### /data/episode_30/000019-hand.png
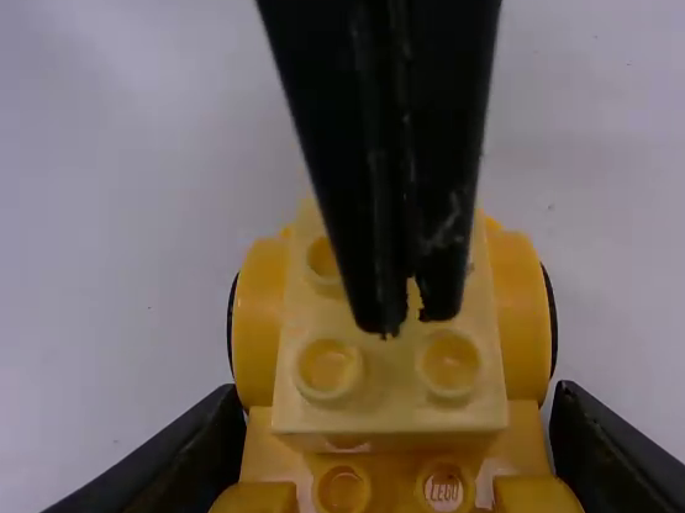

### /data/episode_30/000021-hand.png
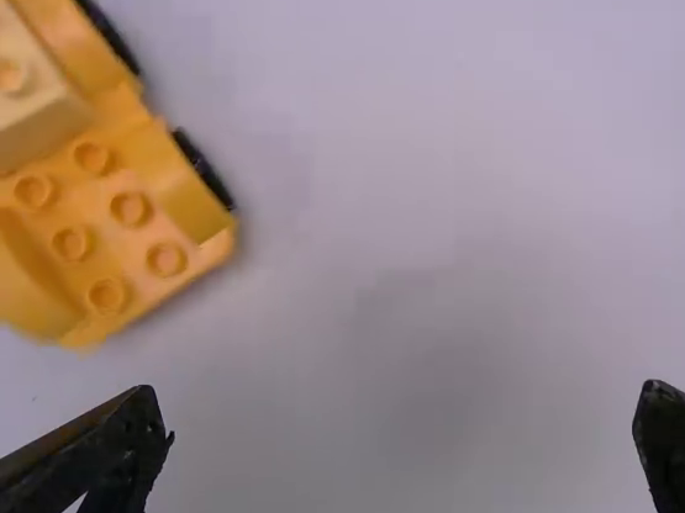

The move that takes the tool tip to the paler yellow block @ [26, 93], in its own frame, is 0.084 metres to the left, 0.054 metres up and 0.040 metres forward.
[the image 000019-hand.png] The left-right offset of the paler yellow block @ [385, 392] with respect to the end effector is 0.002 metres to the left.
